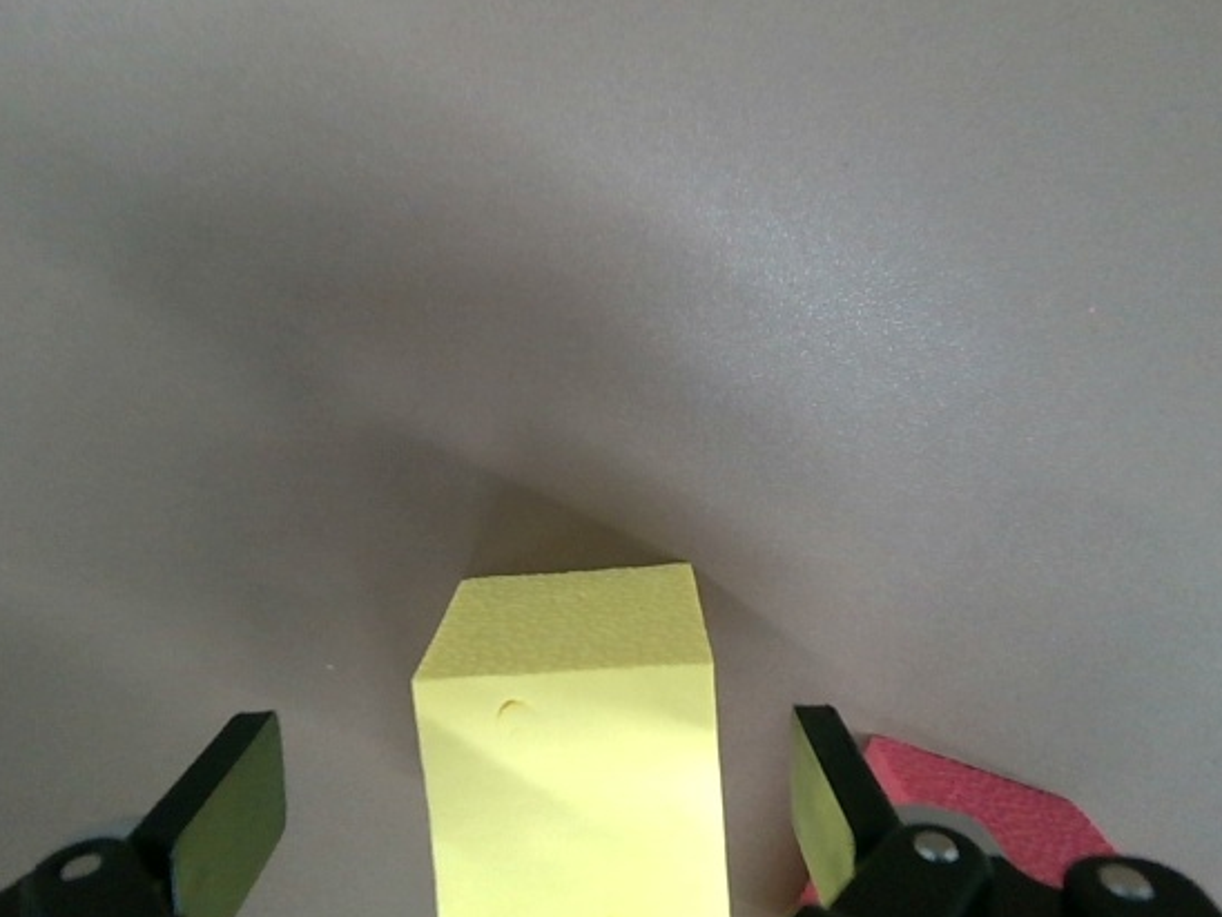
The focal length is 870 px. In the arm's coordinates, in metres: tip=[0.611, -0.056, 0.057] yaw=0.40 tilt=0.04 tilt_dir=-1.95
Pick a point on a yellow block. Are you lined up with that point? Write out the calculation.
Yellow block: at (569, 755)
Where the gripper would land: (537, 721)
Error right in the image ≈ 0.006 m
Error up in the image ≈ -0.007 m
Image right, in the arm's axes = (cos(yaw), sin(yaw)) = (cos(0.40), sin(0.40)) = (0.921, 0.389)
Image up, in the arm's axes = (-sin(yaw), cos(yaw)) = (-0.389, 0.921)
Move = error right × image right + error up × image up = 0.006 × (0.921, 0.389) + (-0.007) × (-0.389, 0.921) = (0.008, -0.004) m
New position = tip + move = (0.611, -0.056) + (0.008, -0.004) = (0.619, -0.060) m
Distance to move = √(0.008² + (-0.004)²) = 0.009 m
Lined up (within 0.02 m)? 0.009 < 0.02, so yes
